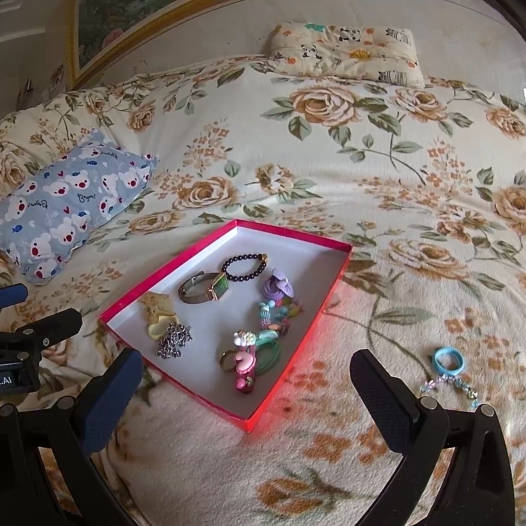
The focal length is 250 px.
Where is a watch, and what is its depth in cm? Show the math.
Position in the image: (218, 280)
Edge pixels: (177, 290), (228, 282)
Span in the image = √((228 − 177)² + (290 − 282)²) = 52 px
True span ≈ 6.8 cm
Depth = focal length × true span ÷ span in the image = 250 × 6.8 ÷ 52 = 32.7 cm
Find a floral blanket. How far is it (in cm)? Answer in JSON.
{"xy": [440, 181], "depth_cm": 42.2}
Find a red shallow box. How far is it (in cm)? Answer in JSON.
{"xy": [314, 261], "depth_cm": 35.8}
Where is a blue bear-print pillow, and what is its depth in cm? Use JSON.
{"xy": [51, 214], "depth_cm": 46.9}
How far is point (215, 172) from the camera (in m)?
0.63
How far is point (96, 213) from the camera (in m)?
0.60
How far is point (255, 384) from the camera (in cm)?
20.8
